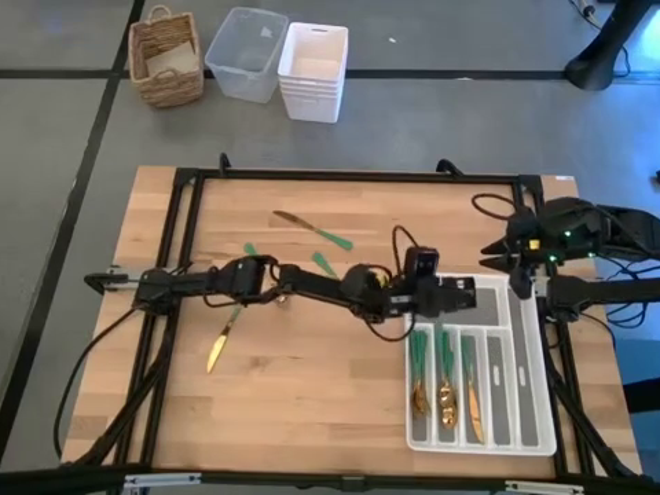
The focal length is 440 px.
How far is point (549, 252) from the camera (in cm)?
73.4
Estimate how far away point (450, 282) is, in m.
0.708
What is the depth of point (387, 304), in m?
0.667
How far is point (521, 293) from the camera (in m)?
0.732
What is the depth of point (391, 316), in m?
0.668
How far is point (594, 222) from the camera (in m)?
0.652
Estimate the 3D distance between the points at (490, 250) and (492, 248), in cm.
0.9
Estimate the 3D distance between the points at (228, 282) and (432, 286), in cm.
37.1
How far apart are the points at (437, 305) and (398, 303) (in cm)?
6.3
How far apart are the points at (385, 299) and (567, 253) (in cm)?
31.5
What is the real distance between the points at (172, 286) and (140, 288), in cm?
8.6
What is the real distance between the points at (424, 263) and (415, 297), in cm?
6.9
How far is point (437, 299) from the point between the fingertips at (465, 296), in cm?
4.6
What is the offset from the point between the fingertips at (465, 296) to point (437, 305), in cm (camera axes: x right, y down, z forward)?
-3.5, 1.8, 2.6
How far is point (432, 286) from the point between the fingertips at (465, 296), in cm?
5.8
